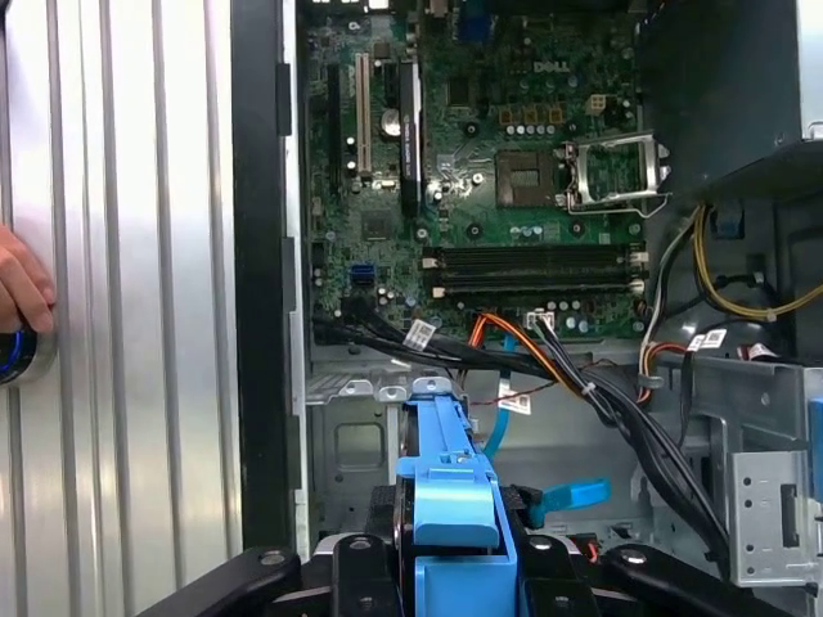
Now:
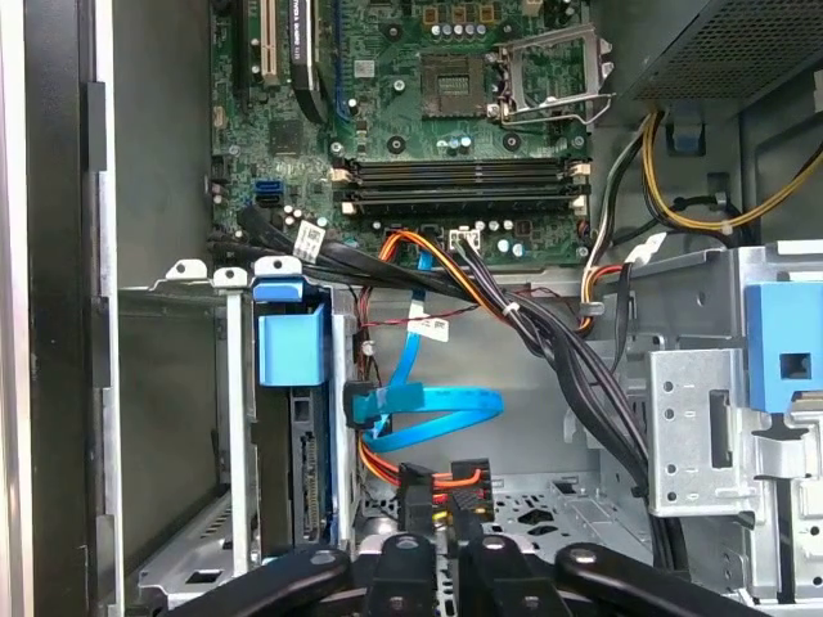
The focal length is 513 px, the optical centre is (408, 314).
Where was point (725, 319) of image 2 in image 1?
[790, 422]
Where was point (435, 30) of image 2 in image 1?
[510, 129]
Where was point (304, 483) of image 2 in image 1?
hidden
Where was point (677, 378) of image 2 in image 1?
[754, 475]
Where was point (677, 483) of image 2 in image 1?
[754, 560]
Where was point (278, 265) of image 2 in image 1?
[432, 384]
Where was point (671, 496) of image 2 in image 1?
[750, 570]
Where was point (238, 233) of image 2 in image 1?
[337, 312]
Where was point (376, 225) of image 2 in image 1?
[460, 305]
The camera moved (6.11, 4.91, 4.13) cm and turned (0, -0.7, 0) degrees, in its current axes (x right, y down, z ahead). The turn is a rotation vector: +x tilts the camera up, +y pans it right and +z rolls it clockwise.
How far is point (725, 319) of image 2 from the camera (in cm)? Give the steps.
In image 1: (790, 422)
Lens distortion: small
With the camera's turn undone = (790, 422) rotated by (0, 0.7, 0) degrees = (800, 423)
Shift in y = 423 - 319 = 104 px
Pixels from centre = 423 - 314 = 109 px
Depth = (focal length * move down - pixels from centre * move ahead) / shift = (513 * 4.91 - 109 * 4.13) / 104 = (2518.83 - 450.17) / 104 = 2068.66 / 104 = 19.9 cm
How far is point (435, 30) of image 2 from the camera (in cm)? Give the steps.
In image 1: (510, 129)
Lens distortion: small
With the camera's turn undone = (510, 129) rotated by (0, 0.7, 0) degrees = (517, 129)
Shift in y = 129 - 30 = 99 px
Pixels from centre = 129 - 314 = -185 px
Depth = (focal length * move down - pixels from centre * move ahead) / shift = (513 * 4.91 - (-185) * 4.13) / 99 = (2518.83 - (-764.05)) / 99 = 3282.88 / 99 = 33.2 cm
